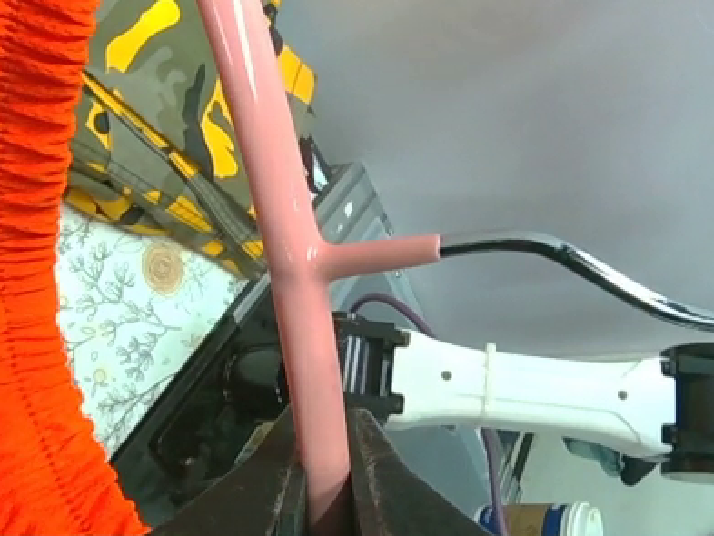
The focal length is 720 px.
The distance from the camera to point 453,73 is 25.8 inches.
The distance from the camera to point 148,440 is 19.3 inches.
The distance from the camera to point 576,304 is 30.0 inches.
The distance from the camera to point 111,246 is 19.2 inches.
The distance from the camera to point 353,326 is 18.9 inches.
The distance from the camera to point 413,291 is 33.0 inches.
